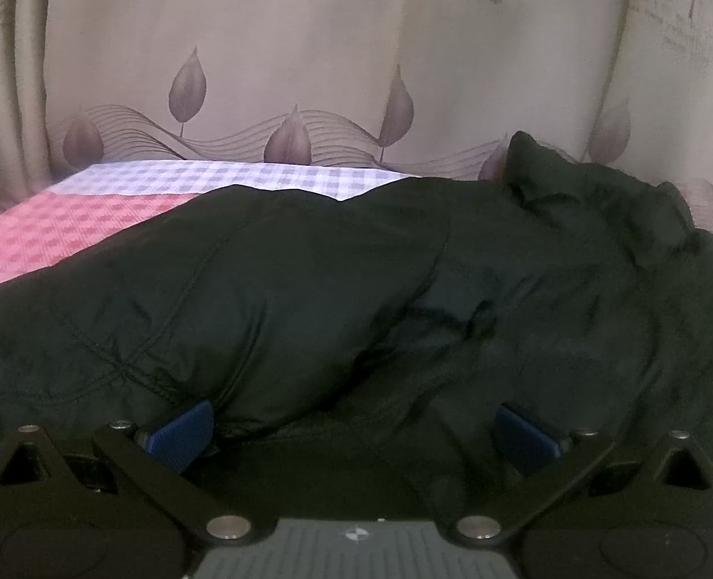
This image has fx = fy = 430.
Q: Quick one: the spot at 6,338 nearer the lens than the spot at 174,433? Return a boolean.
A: False
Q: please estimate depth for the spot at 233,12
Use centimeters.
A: 41.0
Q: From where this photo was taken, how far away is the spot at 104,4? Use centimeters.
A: 36.4
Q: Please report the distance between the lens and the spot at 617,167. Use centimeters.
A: 43.5
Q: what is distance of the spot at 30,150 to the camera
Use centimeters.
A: 42.7
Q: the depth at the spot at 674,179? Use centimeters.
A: 43.1
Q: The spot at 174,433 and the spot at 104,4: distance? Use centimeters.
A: 52.7
